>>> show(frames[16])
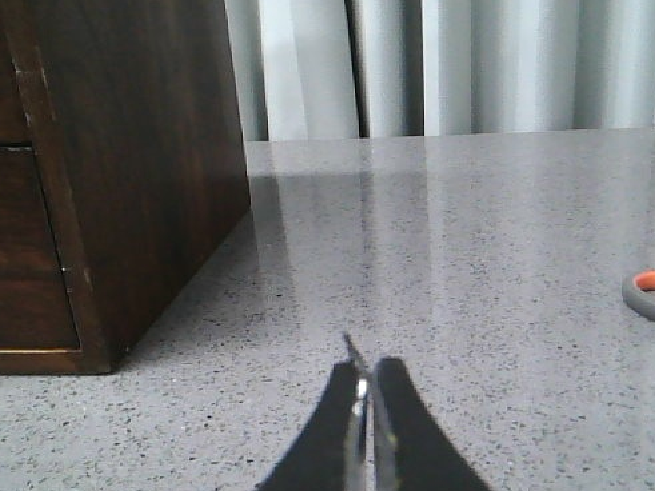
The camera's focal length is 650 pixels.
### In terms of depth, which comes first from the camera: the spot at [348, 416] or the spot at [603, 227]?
The spot at [348, 416], it seems.

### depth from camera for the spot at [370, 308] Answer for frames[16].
It's roughly 14 in from the lens.

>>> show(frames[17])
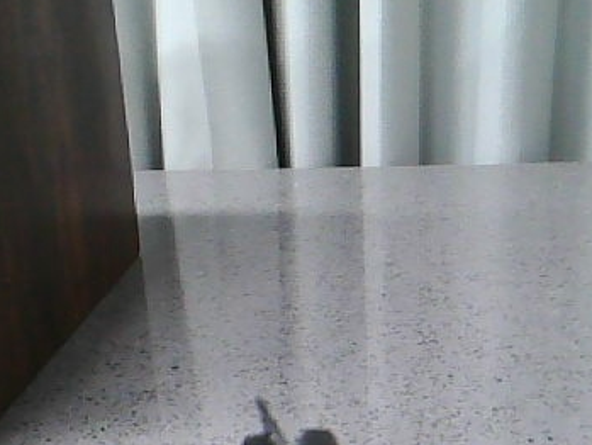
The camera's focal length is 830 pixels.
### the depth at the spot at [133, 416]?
It's 13 in away.

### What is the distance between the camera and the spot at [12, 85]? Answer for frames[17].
It's about 14 in away.

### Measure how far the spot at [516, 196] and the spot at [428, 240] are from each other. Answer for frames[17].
Close to 5 in.

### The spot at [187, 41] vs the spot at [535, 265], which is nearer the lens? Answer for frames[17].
Should be the spot at [535, 265].

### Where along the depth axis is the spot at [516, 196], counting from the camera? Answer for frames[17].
It's 25 in away.

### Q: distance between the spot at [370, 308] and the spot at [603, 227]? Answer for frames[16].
Somewhere around 8 in.

